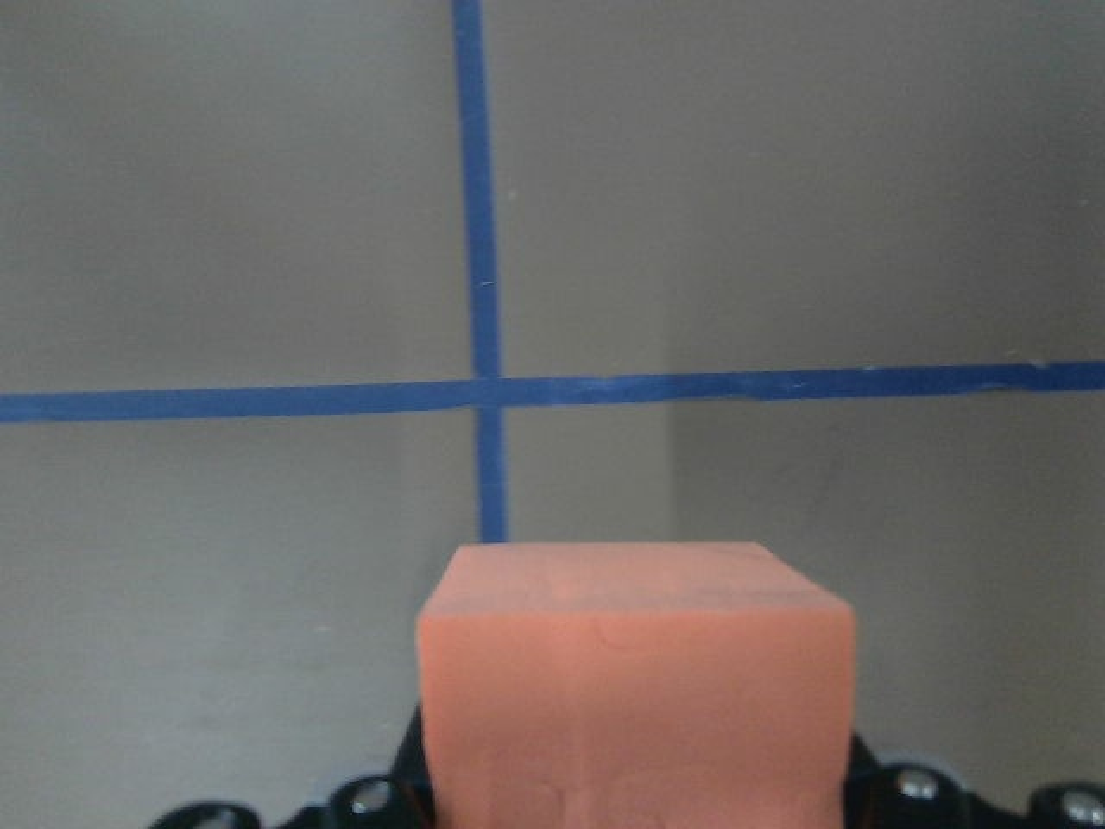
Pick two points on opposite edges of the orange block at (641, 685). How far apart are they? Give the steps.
Actual size ≈ 6.4 cm
Endpoints: (422, 685), (853, 685)
Apparent size = 853 - 422 = 431 px
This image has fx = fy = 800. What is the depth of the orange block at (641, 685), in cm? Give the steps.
Distance = focal length × actual size / apparent size = 800 × 6.4 / 431 = 11.9 cm
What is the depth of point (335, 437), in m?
0.273
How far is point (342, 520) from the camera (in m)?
0.273
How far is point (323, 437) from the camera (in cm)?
27.4
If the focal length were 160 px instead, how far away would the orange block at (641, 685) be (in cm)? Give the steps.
Distance = focal length × actual size / apparent size = 160 × 6.4 / 431 = 2.4 cm
